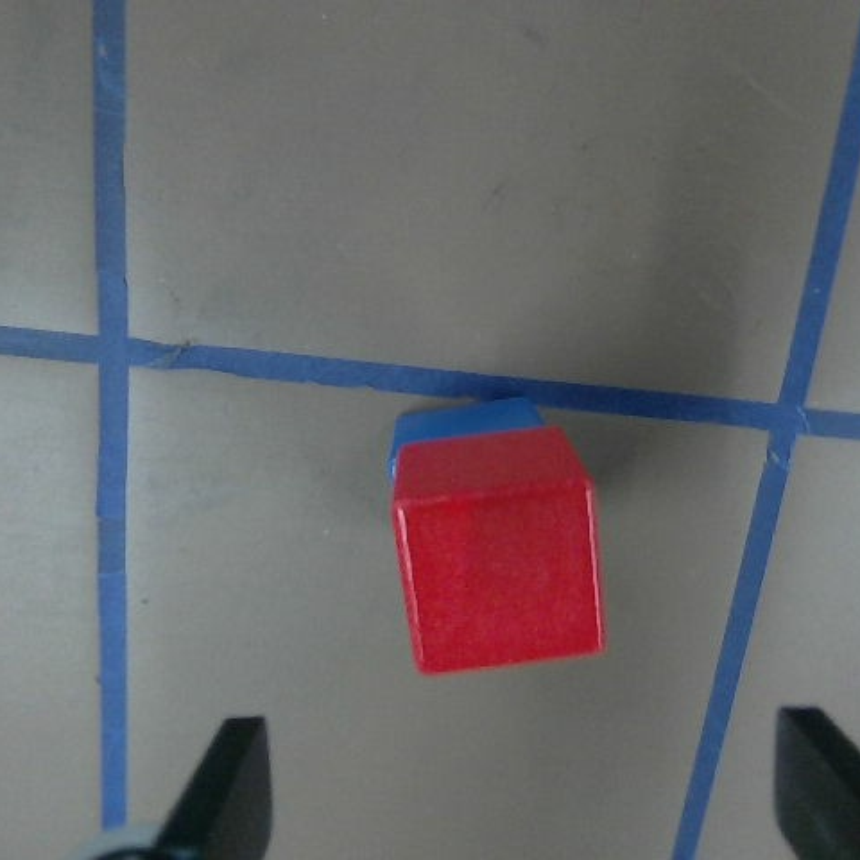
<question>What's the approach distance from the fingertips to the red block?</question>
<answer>2 inches.</answer>
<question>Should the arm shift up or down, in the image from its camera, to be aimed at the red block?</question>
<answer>Up.</answer>
